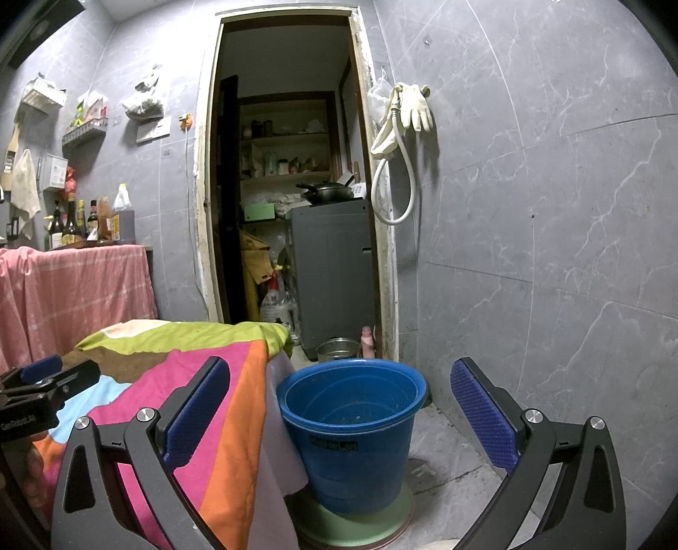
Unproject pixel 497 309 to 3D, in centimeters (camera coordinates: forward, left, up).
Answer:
(59.4, -40.8, -8.8)

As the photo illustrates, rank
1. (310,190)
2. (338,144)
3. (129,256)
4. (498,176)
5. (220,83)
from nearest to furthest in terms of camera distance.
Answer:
(498,176), (129,256), (220,83), (310,190), (338,144)

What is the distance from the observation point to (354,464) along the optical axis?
1.129ft

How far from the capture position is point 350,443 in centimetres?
33.1

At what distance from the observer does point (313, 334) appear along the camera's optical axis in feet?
4.598

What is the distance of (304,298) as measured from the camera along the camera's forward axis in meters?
1.368

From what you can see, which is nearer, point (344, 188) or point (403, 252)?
point (403, 252)

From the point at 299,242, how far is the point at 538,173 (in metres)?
1.109

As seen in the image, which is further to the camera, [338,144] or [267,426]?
[338,144]

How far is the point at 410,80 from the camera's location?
81.8cm

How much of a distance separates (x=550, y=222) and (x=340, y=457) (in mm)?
575

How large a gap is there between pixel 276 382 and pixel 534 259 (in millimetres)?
580

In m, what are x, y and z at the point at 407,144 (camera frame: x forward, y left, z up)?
(0.954, -0.276, 0.528)

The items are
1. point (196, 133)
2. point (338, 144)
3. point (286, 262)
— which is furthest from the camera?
point (338, 144)

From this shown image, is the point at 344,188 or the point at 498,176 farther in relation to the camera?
the point at 344,188

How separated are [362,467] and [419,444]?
526mm

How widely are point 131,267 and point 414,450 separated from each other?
1.119m

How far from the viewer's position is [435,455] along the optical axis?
2.194ft

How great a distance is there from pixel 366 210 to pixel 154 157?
42.70 inches

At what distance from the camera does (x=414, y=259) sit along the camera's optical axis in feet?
3.448

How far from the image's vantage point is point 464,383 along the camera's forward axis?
0.314 ft

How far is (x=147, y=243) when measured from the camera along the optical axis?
0.853m

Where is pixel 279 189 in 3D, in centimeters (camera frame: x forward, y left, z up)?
(215.4, 50.6, 73.7)
